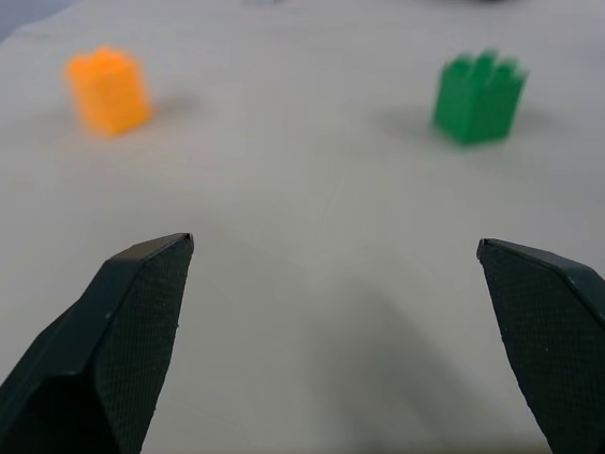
### What's the distance from my viewpoint to point (451, 429) in m?
0.107 meters

### How far does point (171, 272) sit from point (365, 404) in m?
0.065 meters

### So how far is point (166, 318) from point (121, 97) in m?
0.204 meters

### From where the camera stands, is point (425, 121) or point (433, 385) closer?
point (433, 385)

### Looking at this photo, what's the depth of point (365, 404) in m?
0.115 meters

